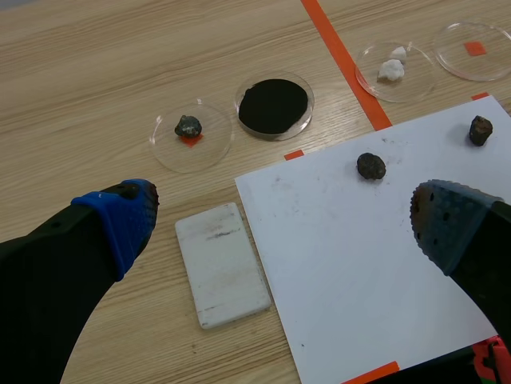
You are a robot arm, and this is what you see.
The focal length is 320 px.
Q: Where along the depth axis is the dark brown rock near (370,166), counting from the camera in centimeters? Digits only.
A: 30.2
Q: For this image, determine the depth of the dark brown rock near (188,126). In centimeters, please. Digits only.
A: 33.8
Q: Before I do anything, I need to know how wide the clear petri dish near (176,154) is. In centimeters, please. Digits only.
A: 9.1
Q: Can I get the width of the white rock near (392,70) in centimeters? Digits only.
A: 2.6
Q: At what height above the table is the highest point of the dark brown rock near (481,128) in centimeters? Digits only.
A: 2.0
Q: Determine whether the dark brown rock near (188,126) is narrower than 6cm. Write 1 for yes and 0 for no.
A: 1
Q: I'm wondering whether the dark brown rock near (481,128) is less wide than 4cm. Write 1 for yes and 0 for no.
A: 1
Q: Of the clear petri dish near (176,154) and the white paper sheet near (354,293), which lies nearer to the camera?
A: white paper sheet
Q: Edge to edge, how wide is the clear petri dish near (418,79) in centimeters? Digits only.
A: 8.9
